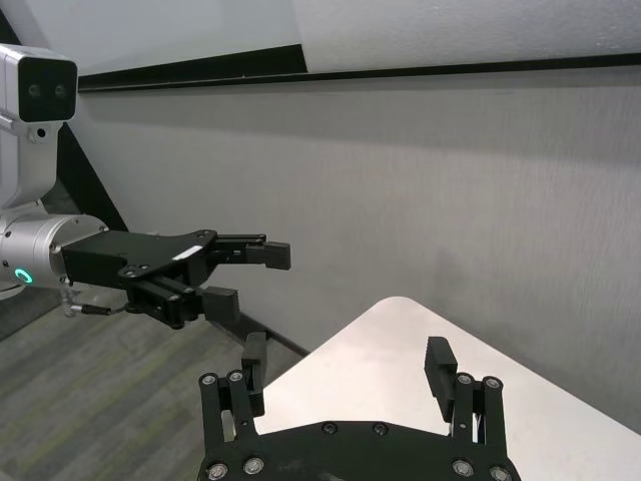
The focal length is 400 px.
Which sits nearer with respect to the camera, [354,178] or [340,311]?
[354,178]

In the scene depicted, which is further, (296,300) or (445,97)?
(296,300)

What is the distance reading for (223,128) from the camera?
1.015 m

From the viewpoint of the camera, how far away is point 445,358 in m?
0.149

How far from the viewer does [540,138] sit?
503mm

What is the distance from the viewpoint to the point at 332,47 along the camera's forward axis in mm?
639

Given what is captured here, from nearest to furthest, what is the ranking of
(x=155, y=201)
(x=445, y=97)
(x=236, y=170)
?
(x=445, y=97), (x=236, y=170), (x=155, y=201)

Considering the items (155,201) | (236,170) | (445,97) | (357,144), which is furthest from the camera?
(155,201)

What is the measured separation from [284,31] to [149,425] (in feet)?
4.463

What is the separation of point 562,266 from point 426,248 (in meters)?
0.238

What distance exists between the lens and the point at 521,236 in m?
0.599

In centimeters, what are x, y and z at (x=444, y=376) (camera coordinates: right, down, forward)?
(4.5, 4.9, 14.3)

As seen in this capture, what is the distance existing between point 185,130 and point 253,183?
0.978 ft

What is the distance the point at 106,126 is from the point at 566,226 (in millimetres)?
1754

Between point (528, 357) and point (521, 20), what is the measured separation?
563mm

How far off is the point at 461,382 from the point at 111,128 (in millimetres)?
1851

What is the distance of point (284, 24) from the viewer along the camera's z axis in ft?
2.251

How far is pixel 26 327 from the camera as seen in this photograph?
2.140 meters

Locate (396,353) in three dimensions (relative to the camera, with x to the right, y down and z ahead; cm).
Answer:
(12.2, 17.8, 63.5)

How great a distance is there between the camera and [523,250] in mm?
609

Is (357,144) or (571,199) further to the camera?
(357,144)

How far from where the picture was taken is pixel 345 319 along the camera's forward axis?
3.709ft

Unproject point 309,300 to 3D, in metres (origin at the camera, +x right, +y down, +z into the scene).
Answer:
(-0.032, 0.177, 1.224)
